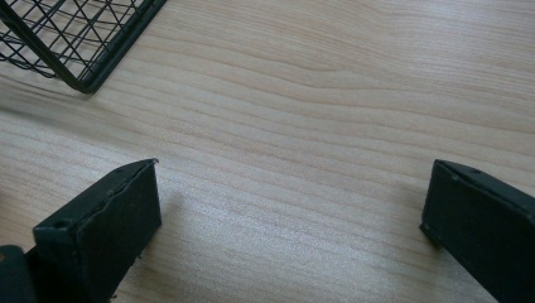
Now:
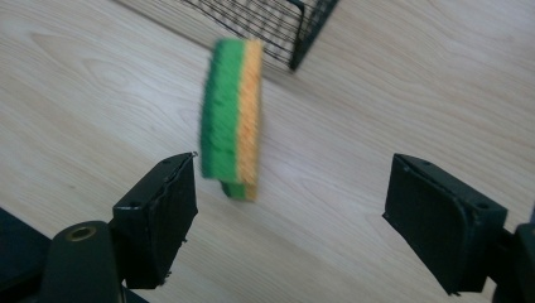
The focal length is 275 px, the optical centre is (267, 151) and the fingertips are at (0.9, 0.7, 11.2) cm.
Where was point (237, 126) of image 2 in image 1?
out of view
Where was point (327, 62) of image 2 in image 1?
[161, 66]
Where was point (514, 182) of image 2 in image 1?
out of view
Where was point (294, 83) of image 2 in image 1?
[90, 116]
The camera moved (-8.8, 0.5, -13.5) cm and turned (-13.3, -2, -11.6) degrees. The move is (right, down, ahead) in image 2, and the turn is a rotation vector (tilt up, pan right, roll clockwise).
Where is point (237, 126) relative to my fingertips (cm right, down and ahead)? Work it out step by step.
Match in image 1: out of view, so can't triangulate
Depth by eye: about 13.0 cm
Right of the camera = (x - centre x) * depth / focal length = (237 - 267) * 13.0 / 275 = -1.4 cm
Down from the camera = (y - centre y) * depth / focal length = (126 - 151) * 13.0 / 275 = -1.2 cm
Offset = (right, down, depth) - fingertips = (-1.4, -1.2, 13.0) - (0.9, 0.7, 11.2) = (-2.3, -1.9, 1.8) cm
Between the fingers? no
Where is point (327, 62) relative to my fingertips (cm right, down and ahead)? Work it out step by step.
Match in image 1: (161, 66)
Lens distortion: small
Without the rotation = (161, 66) rotated by (13.3, 2, 11.6) degrees = (188, -31)
Parallax in x = 188 - 327 = -139 px
Pixels from centre = 188 - 267 = -79 px
Depth = (focal length * move right - pixels from centre * move ahead) / parallax = (275 * (-8.8) - (-79) * (-13.5)) / (-139) = (-2420 - 1066.5) / (-139) = -3486.5 / (-139) = 25.1 cm
Right of the camera = (x - centre x) * depth / focal length = (327 - 267) * 25.1 / 275 = 5.5 cm
Down from the camera = (y - centre y) * depth / focal length = (62 - 151) * 25.1 / 275 = -8.1 cm
Offset = (right, down, depth) - fingertips = (5.5, -8.1, 25.1) - (0.9, 0.7, 11.2) = (4.6, -8.8, 13.9) cm
Between the fingers? no
